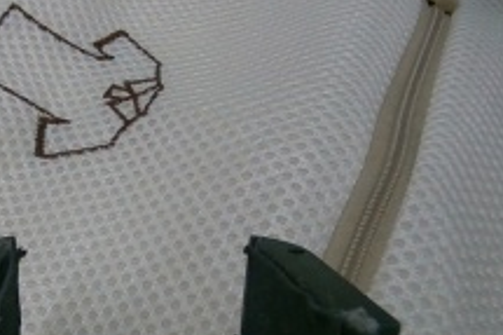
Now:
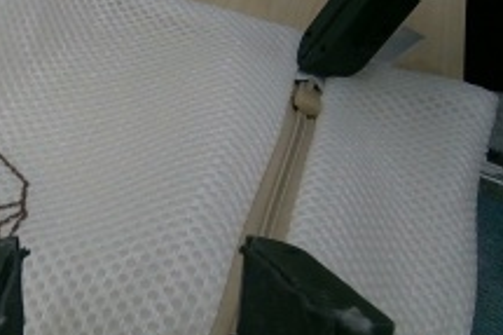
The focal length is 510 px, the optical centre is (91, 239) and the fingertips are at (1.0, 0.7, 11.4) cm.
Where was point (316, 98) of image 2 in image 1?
out of view
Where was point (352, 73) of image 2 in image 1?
out of view
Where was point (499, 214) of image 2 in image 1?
out of view
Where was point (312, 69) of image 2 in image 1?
out of view
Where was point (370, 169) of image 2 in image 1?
out of view
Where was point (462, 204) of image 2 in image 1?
out of view
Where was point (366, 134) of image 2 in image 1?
out of view
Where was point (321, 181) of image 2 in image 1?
[460, 71]
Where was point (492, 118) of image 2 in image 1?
out of view
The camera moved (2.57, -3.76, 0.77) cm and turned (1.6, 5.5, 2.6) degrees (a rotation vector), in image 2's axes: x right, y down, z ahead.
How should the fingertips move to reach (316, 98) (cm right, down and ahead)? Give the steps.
Same point in image 1: out of view, so can't triangulate
Depth: about 20.3 cm
Right of the camera = (x - centre x) * depth / focal length = (316 - 91) * 20.3 / 510 = 9.0 cm
Down from the camera = (y - centre y) * depth / focal length = (98 - 239) * 20.3 / 510 = -5.6 cm
Offset = (right, down, depth) - fingertips = (9.0, -5.6, 20.3) - (1.0, 0.7, 11.4) = (8.0, -6.3, 8.9) cm
Would the fingertips close on that exact spot? no
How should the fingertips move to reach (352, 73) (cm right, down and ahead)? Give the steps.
Same point in image 1: out of view, so can't triangulate
Depth: about 20.9 cm
Right of the camera = (x - centre x) * depth / focal length = (352 - 91) * 20.9 / 510 = 10.7 cm
Down from the camera = (y - centre y) * depth / focal length = (73 - 239) * 20.9 / 510 = -6.8 cm
Offset = (right, down, depth) - fingertips = (10.7, -6.8, 20.9) - (1.0, 0.7, 11.4) = (9.7, -7.5, 9.5) cm
Would the fingertips close on that exact spot? no
